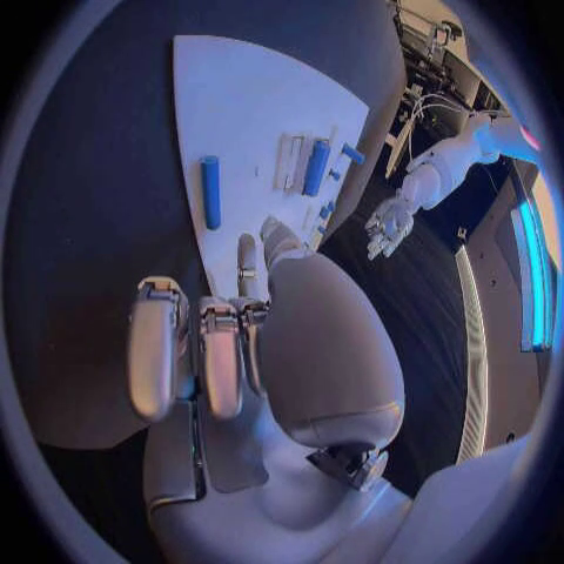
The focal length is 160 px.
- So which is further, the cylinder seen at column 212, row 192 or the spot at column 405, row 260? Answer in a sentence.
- Of the cylinder seen at column 212, row 192 and the spot at column 405, row 260, the more remote from the camera is the spot at column 405, row 260.
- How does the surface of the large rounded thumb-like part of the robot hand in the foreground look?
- It looks smooth and plain, with a thin seam line near its lower end.
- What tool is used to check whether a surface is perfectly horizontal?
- A spirit level
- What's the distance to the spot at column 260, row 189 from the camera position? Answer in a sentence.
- The distance between the camera and the spot at column 260, row 189 comes out to 6.9 in.
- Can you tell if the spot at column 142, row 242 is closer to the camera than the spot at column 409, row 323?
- Yes
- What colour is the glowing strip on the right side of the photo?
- Bright cyan blue
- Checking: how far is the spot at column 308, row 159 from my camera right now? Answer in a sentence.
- Measured from the camera, the spot at column 308, row 159 is 7.8 in away.
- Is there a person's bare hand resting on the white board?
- No
